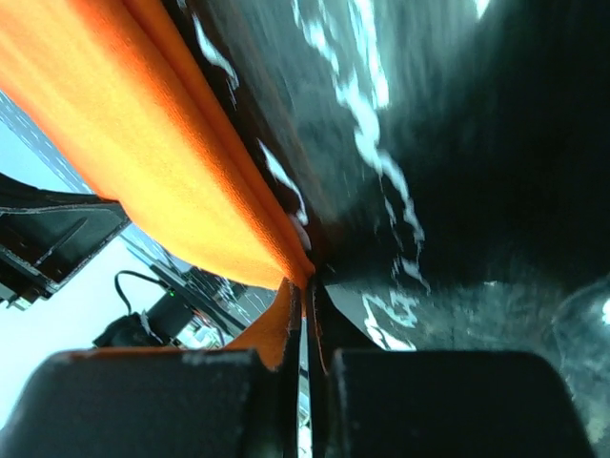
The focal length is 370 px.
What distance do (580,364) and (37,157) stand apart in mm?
804

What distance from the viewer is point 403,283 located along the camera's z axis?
10.4 centimetres

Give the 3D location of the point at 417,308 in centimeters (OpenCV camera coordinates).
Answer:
(3.2, 2.2, 10.9)

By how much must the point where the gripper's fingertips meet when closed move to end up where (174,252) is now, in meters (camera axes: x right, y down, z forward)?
(-0.079, -0.008, 0.076)

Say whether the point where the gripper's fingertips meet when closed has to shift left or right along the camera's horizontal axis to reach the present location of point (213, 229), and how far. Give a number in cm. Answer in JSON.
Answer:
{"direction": "left", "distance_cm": 3.6}

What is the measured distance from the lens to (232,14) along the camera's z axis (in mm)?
71

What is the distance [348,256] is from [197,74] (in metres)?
0.065

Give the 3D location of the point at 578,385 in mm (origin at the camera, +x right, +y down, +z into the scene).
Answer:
(62, 35, 85)

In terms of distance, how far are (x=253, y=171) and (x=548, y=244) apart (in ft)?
0.247

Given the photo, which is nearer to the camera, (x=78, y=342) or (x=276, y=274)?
(x=276, y=274)

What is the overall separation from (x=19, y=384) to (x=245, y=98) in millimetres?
987

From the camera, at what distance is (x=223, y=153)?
10.1 centimetres

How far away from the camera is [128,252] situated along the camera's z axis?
0.852m

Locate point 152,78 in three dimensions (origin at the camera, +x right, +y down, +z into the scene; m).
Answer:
(-0.037, -0.037, 0.088)

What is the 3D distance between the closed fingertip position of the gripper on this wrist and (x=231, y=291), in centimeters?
18.1

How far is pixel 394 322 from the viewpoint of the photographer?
0.129 m

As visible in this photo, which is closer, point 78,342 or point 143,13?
point 143,13

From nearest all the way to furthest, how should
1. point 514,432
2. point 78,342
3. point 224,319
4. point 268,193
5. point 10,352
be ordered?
point 514,432, point 268,193, point 224,319, point 10,352, point 78,342

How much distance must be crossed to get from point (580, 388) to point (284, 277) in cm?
8.9

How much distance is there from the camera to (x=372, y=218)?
0.091m

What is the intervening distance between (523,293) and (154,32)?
9.7cm

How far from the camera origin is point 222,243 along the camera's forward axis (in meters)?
0.156

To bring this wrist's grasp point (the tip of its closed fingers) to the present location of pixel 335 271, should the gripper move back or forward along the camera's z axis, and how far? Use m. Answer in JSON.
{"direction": "back", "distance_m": 0.019}

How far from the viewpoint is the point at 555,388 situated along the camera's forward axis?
0.105 feet

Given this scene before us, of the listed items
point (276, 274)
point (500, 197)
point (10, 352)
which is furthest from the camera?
point (10, 352)

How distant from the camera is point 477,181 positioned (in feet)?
0.203

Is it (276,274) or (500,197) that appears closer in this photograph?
(500,197)
